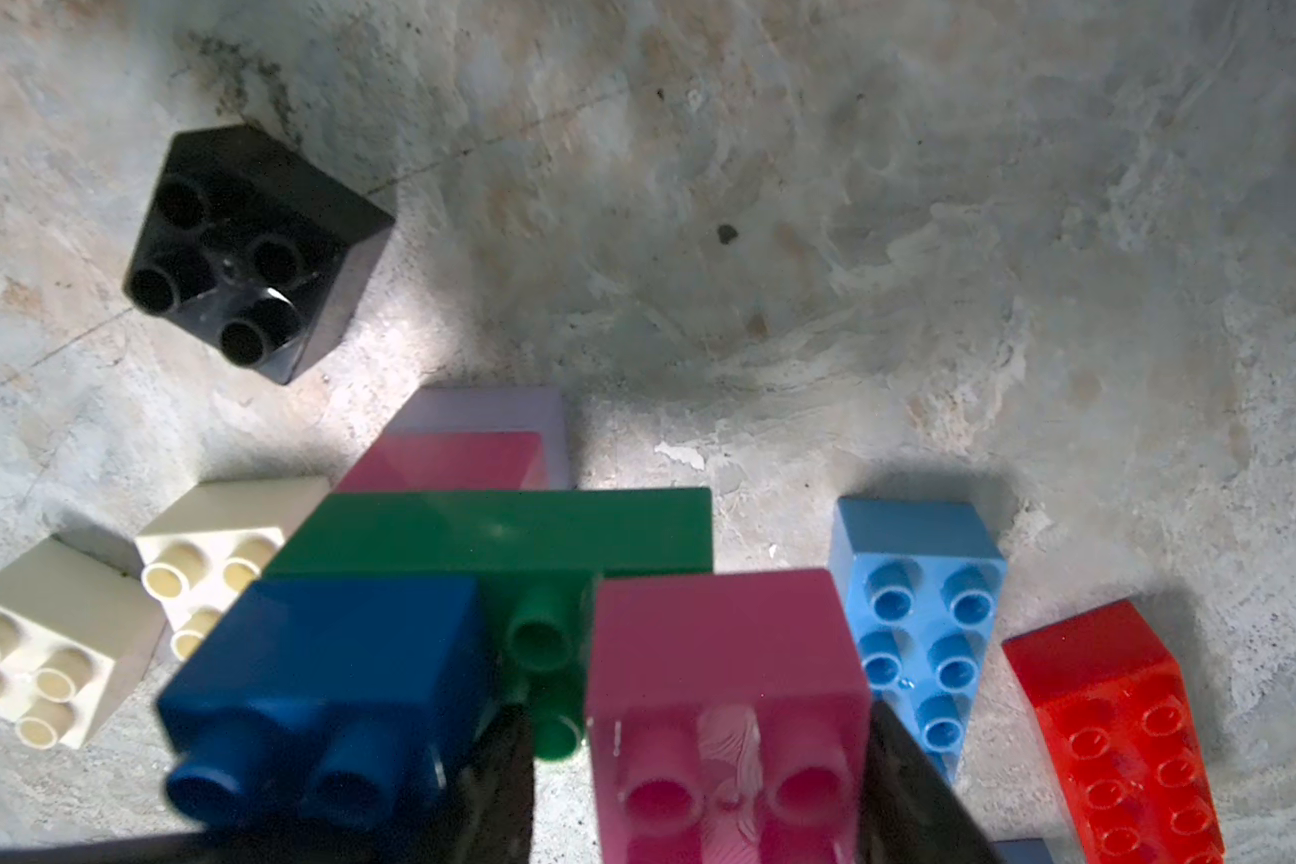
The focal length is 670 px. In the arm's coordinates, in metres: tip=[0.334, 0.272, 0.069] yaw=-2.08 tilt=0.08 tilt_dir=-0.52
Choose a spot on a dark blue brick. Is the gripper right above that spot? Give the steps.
Dark blue brick: pixel (326, 667)
Going straight down, the gripper lands at: (684, 738)
Offset right in the picture ≈ -0.042 m
Offset up in the picture ≈ 0.021 m
Picture right, in the arm's axes = (cos(yaw), sin(yaw)) = (cos(-2.08), sin(-2.08)) = (-0.487, -0.873)
Picture up, in the arm's axes = (-sin(yaw), cos(yaw)) = (0.873, -0.487)
Move = offset right × picture right + offset up × picture up = -0.042 × (-0.487, -0.873) + 0.021 × (0.873, -0.487) = (0.039, 0.026) m
Target = tip + move = (0.334, 0.272) + (0.039, 0.026) = (0.373, 0.298) m
Distance to move = √(0.039² + 0.026²) = 0.047 m
Lined up (within 0.02 m)? 0.047 ≥ 0.02, so no
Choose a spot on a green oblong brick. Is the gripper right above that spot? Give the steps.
Green oblong brick: pixel (503, 529)
Going straight down, the gripper lands at: (684, 738)
Offset right in the picture ≈ -0.027 m
Offset up in the picture ≈ 0.023 m
Picture right, in the arm's axes = (cos(yaw), sin(yaw)) = (cos(-2.08), sin(-2.08)) = (-0.487, -0.873)
Picture up, in the arm's axes = (-sin(yaw), cos(yaw)) = (0.873, -0.487)
Move = offset right × picture right + offset up × picture up = -0.027 × (-0.487, -0.873) + 0.023 × (0.873, -0.487) = (0.033, 0.012) m
Target = tip + move = (0.334, 0.272) + (0.033, 0.012) = (0.367, 0.284) m
Distance to move = √(0.033² + 0.012²) = 0.035 m
Lined up (within 0.02 m)? 0.035 ≥ 0.02, so no
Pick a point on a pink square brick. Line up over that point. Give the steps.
Pink square brick: pixel (726, 676)
Going straight down, the gripper lands at: (684, 738)
Offset right in the picture ≈ 0.005 m
Offset up in the picture ≈ 0.024 m
Picture right, in the arm's axes = (cos(yaw), sin(yaw)) = (cos(-2.08), sin(-2.08)) = (-0.487, -0.873)
Picture up, in the arm's axes = (-sin(yaw), cos(yaw)) = (0.873, -0.487)
Move = offset right × picture right + offset up × picture up = 0.005 × (-0.487, -0.873) + 0.024 × (0.873, -0.487) = (0.019, -0.016) m
Target = tip + move = (0.334, 0.272) + (0.019, -0.016) = (0.353, 0.256) m
Distance to move = √(0.019² + (-0.016)²) = 0.025 m
Lined up to begin with (within 0.02 m)? 0.025 ≥ 0.02, so no
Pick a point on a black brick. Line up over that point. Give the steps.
Black brick: pixel (259, 252)
Going straight down, the gripper lands at: (684, 738)
Offset right in the picture ≈ -0.071 m
Offset up in the picture ≈ 0.055 m
Picture right, in the arm's axes = (cos(yaw), sin(yaw)) = (cos(-2.08), sin(-2.08)) = (-0.487, -0.873)
Picture up, in the arm's axes = (-sin(yaw), cos(yaw)) = (0.873, -0.487)
Move = offset right × picture right + offset up × picture up = -0.071 × (-0.487, -0.873) + 0.055 × (0.873, -0.487) = (0.083, 0.035) m
Target = tip + move = (0.334, 0.272) + (0.083, 0.035) = (0.417, 0.307) m
Distance to move = √(0.083² + 0.035²) = 0.090 m
Lined up to begin with (within 0.02 m)? 0.090 ≥ 0.02, so no
